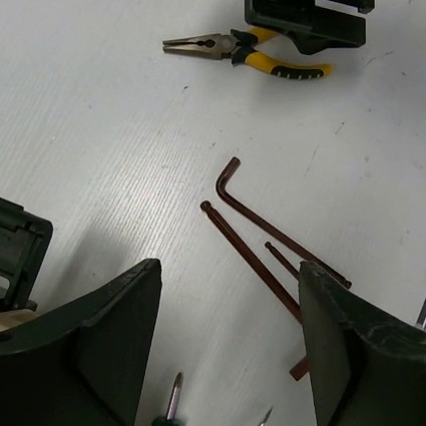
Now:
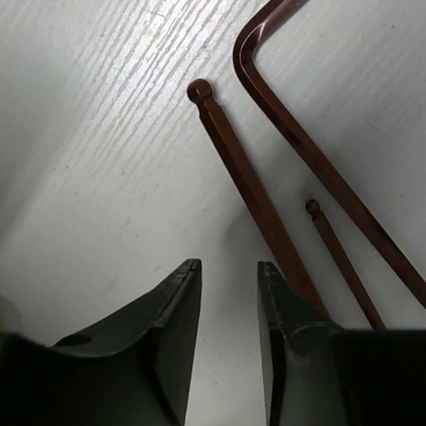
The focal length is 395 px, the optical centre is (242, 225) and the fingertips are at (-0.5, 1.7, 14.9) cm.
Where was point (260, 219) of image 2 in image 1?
[245, 256]
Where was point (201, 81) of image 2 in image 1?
[206, 201]
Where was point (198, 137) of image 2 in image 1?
[207, 226]
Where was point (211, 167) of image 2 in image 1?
[216, 239]
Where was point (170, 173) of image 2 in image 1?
[197, 247]
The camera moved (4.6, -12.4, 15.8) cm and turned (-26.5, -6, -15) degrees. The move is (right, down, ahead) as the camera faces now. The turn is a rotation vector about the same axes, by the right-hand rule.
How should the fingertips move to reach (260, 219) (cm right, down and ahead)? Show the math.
Same point in image 1: (245, 256)
Lens distortion: small
With the camera's turn undone = (245, 256) rotated by (26.5, 6, 15) degrees = (305, 73)
Parallax in y = 73 - 219 = -146 px
Pixels from centre = 73 - 225 = -152 px
Depth = (focal length · move down - pixels from centre · move ahead) / parallax = (395 · (-12.4) - (-152) · 15.8) / (-146) = (-4898 - (-2401.6)) / (-146) = -2496.4 / (-146) = 17.1 cm
Right of the camera = (x - centre x) · depth / focal length = (260 - 242) · 17.1 / 395 = 0.8 cm
Down from the camera = (y - centre y) · depth / focal length = (219 - 225) · 17.1 / 395 = -0.3 cm
From the fingertips = (right, down, depth) - fingertips = (0.8, -0.3, 17.1) - (-0.5, 1.7, 14.9) = (1.3, -2.0, 2.2) cm
Between the fingers? no
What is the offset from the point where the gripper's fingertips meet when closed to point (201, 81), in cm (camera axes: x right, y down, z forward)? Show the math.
Same point in image 1: (206, 201)
Lens distortion: small
With the camera's turn undone = (206, 201) rotated by (26.5, 6, 15) degrees = (281, -5)
Parallax in y = -5 - 81 = -86 px
Pixels from centre = -5 - 225 = -230 px
Depth = (focal length · move down - pixels from centre · move ahead) / parallax = (395 · (-12.4) - (-230) · 15.8) / (-86) = (-4898 - (-3634)) / (-86) = -1264 / (-86) = 14.7 cm
Right of the camera = (x - centre x) · depth / focal length = (201 - 242) · 14.7 / 395 = -1.5 cm
Down from the camera = (y - centre y) · depth / focal length = (81 - 225) · 14.7 / 395 = -5.4 cm
From the fingertips = (right, down, depth) - fingertips = (-1.5, -5.4, 14.7) - (-0.5, 1.7, 14.9) = (-1.0, -7.1, -0.2) cm
Between the fingers? no
